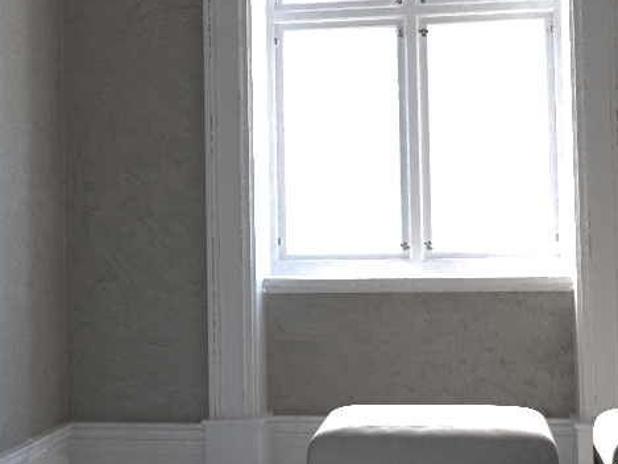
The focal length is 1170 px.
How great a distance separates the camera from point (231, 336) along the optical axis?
5047mm

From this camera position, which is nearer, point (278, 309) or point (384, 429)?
point (384, 429)

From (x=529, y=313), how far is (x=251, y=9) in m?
1.79

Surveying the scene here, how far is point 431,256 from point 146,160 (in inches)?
53.6

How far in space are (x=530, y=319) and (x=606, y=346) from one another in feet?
1.28

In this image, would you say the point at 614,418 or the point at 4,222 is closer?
the point at 614,418

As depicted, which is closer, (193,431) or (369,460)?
(369,460)

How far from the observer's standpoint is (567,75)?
5016 mm

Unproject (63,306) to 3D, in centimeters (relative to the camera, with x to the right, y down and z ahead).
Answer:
(-109, 33, 517)

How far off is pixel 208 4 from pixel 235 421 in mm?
1800

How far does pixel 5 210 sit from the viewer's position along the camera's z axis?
452cm

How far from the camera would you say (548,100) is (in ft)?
17.3

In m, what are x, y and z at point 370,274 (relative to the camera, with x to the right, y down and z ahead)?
(0.28, 0.19, 5.36)

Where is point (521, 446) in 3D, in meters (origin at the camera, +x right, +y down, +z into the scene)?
(0.68, 0.69, 3.84)

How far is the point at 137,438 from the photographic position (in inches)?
201

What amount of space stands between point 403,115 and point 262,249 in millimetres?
900

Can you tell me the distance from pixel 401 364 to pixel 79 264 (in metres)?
1.49

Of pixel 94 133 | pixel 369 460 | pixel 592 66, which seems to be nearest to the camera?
pixel 369 460

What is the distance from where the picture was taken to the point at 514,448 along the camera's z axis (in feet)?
12.6

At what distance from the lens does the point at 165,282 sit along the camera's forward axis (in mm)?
5113

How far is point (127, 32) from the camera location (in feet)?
16.8

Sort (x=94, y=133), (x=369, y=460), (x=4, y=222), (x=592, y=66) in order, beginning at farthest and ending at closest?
(x=94, y=133), (x=592, y=66), (x=4, y=222), (x=369, y=460)

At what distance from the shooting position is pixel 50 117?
5.02 m
